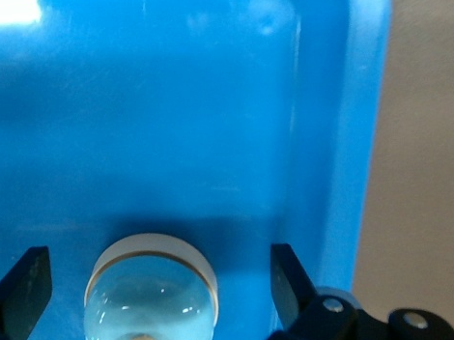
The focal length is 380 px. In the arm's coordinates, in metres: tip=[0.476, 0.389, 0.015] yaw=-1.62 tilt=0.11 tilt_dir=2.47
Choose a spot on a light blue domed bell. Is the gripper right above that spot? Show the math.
Light blue domed bell: at (153, 293)
Spot straight below the gripper: (162, 242)
Error right in the image ≈ -0.002 m
Error up in the image ≈ -0.012 m
Image right, in the arm's axes = (cos(yaw), sin(yaw)) = (cos(-1.62), sin(-1.62)) = (-0.049, -0.999)
Image up, in the arm's axes = (-sin(yaw), cos(yaw)) = (0.999, -0.049)
Move = error right * image right + error up * image up = -0.002 * (-0.049, -0.999) + (-0.012) * (0.999, -0.049) = (-0.012, 0.003) m
New position = tip + move = (0.476, 0.389) + (-0.012, 0.003) = (0.464, 0.392) m
Distance to move = sqrt((-0.012)^2 + 0.003^2) = 0.012 m
Lined up (within 0.02 m)? 0.012 < 0.02, so yes
